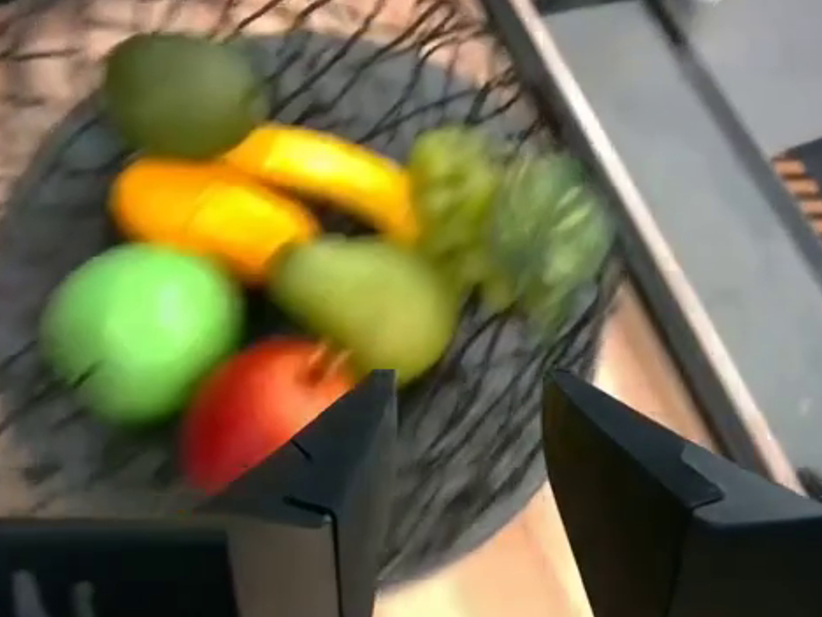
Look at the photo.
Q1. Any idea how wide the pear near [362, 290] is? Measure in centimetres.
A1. 5.6

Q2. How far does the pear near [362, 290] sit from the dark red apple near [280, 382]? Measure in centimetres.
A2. 5.2

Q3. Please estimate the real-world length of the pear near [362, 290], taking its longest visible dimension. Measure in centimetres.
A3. 8.3

